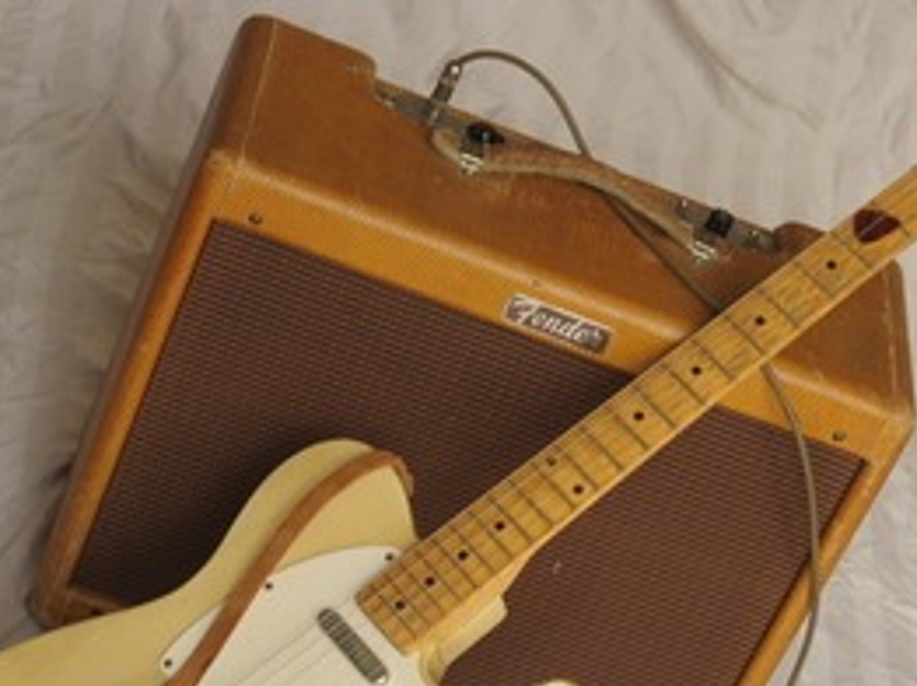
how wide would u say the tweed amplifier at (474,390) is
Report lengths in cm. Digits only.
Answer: 50.3
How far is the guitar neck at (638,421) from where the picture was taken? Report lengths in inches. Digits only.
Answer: 70.1
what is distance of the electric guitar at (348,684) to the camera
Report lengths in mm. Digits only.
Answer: 1778
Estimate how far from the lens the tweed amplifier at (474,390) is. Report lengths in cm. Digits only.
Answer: 184.2
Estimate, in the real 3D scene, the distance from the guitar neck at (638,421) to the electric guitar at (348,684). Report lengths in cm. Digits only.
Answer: 25.8
